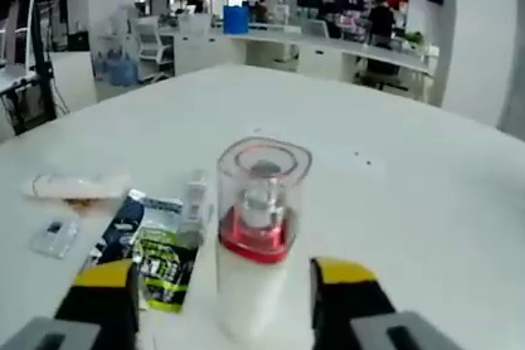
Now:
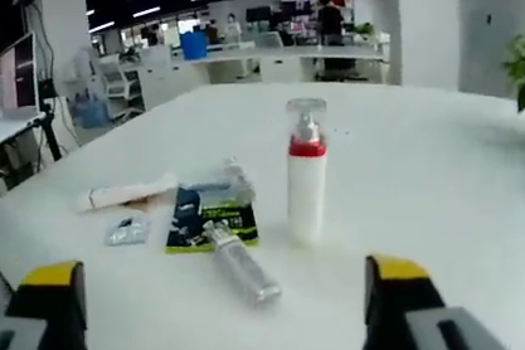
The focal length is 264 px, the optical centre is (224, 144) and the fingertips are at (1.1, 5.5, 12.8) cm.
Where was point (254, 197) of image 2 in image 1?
[202, 243]
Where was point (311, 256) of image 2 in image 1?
out of view
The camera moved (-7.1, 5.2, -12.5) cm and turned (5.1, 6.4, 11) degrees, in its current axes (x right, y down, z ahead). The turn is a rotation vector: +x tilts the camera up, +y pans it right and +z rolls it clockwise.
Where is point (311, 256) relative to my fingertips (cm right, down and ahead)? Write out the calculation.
Same point in image 1: out of view, so can't triangulate
Estimated depth ≈ 26.9 cm
Right of the camera ≈ 9.9 cm
Down from the camera ≈ 12.7 cm
From the fingertips = (right, down, depth) − fingertips = (9.9, 12.7, 26.9) − (1.1, 5.5, 12.8) = (8.8, 7.2, 14.1) cm
Would closing now pinch that exact spot? no
